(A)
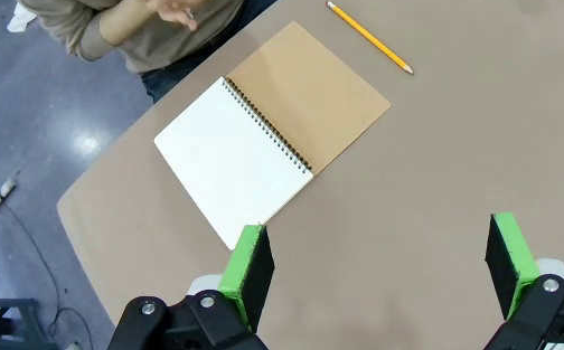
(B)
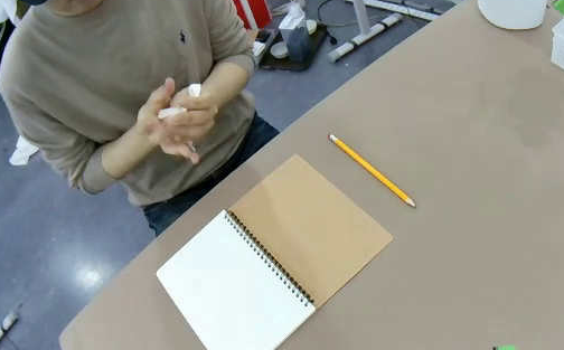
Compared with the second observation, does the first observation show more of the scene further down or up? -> Down.
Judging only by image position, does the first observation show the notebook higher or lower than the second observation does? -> Higher.
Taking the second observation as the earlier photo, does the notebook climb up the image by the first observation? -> Yes.
